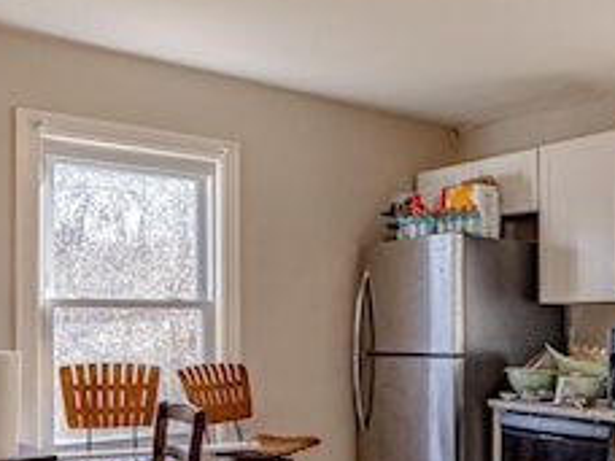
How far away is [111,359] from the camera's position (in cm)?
386

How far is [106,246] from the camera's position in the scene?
3911mm

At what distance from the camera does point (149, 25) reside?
11.7 feet

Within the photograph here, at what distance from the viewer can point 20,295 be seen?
3617 mm

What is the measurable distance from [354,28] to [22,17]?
1.32 metres

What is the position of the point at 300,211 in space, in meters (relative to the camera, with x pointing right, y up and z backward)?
(-0.02, 0.09, -4.39)

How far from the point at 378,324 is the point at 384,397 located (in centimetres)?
38

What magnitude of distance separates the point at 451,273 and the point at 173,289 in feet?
4.39

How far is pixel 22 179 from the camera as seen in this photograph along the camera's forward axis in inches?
144

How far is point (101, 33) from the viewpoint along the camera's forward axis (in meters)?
3.70

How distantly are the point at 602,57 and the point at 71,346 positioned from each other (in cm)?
271

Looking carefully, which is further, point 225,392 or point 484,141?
point 484,141

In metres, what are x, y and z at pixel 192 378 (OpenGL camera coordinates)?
(-0.51, -0.69, -3.80)

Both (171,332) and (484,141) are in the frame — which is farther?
(484,141)

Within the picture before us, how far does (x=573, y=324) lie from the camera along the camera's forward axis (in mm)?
4062

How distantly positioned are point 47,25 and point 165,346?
1.48 meters

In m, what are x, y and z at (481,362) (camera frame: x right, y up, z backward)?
(0.84, -0.63, -3.77)

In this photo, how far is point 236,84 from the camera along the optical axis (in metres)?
4.26

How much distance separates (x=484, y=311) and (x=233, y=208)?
4.40ft

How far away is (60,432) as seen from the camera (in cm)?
373

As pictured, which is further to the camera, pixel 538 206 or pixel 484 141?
pixel 484 141
